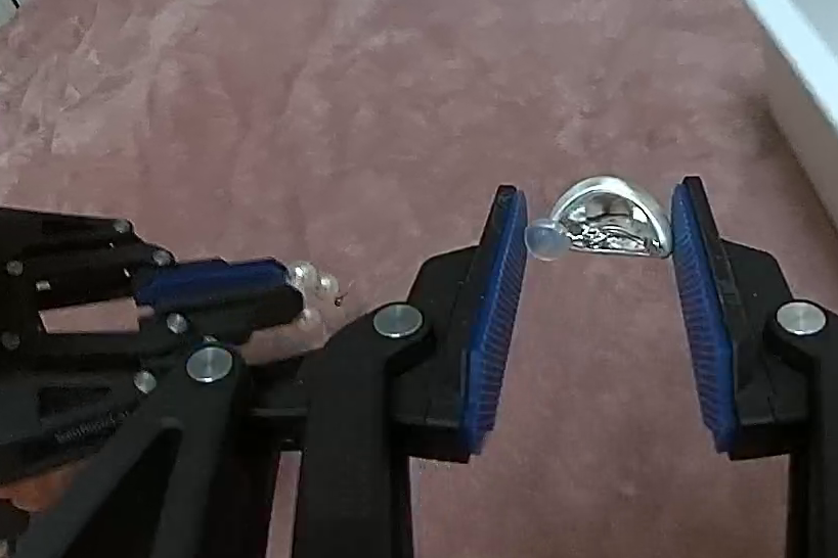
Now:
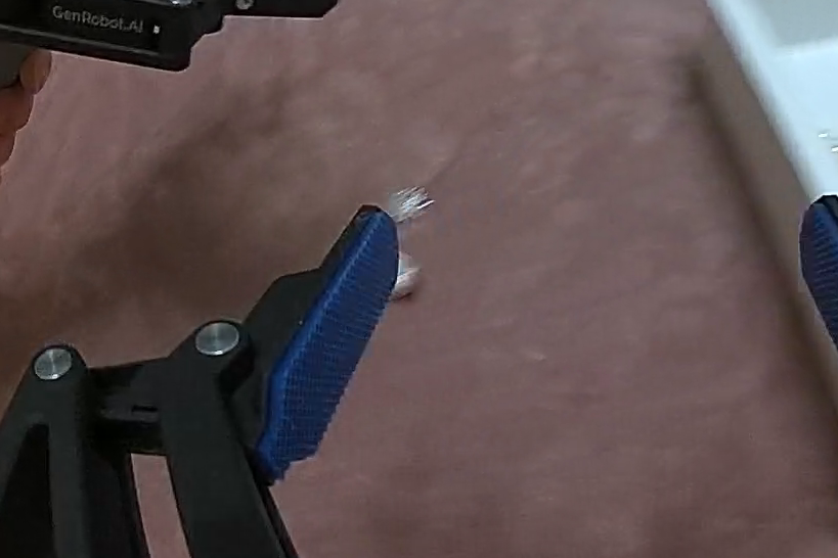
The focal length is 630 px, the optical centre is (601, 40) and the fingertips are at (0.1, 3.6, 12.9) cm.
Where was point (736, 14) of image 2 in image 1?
[804, 49]
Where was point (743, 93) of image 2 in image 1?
[825, 137]
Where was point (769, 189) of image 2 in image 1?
out of view
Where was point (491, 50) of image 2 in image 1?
[530, 126]
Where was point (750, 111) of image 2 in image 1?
[836, 159]
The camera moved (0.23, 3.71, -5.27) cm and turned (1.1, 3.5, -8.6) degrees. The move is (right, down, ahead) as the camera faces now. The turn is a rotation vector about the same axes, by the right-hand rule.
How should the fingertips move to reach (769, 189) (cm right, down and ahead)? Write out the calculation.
Same point in image 1: out of view, so can't triangulate
Estimated depth ≈ 27.1 cm
Right of the camera ≈ 7.6 cm
Down from the camera ≈ 6.7 cm
Offset = (right, down, depth) - fingertips = (7.6, 6.7, 27.1) - (0.1, 3.6, 12.9) = (7.5, 3.1, 14.2) cm
If I closed now, would that point be between the fingertips? no
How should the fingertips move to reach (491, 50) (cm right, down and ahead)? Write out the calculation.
Same point in image 1: (530, 126)
Lens distortion: small
Corrected for the turn = (530, 126) rotated by (-1.1, -3.5, 8.6) degrees = (477, 125)
Disparity in y = 125 - 50 = 75 px
Pixels from centre = 125 - 40 = 85 px
Depth = (focal length · move down - pixels from centre · move ahead) / disparity = (630 · 3.71 - 85 · (-5.27)) / 75 = (2337.3 - (-447.95)) / 75 = 2785.25 / 75 = 37.1 cm
Right of the camera = (x - centre x) · depth / focal length = (491 - 601) · 37.1 / 630 = -6.5 cm
Down from the camera = (y - centre y) · depth / focal length = (50 - 40) · 37.1 / 630 = 0.6 cm
Offset = (right, down, depth) - fingertips = (-6.5, 0.6, 37.1) - (0.1, 3.6, 12.9) = (-6.6, -3.0, 24.2) cm
If I closed now, would that point be between the fingertips? no
